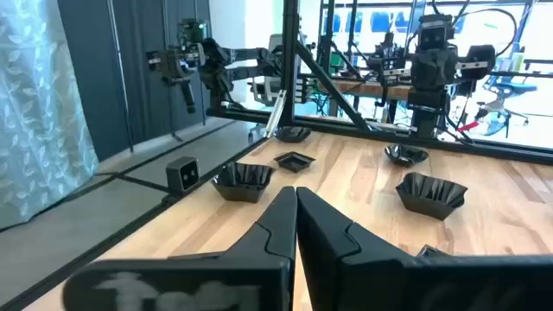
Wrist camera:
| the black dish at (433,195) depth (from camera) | 0.43m |
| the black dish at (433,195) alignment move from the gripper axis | 0.23m right / 0.16m down |
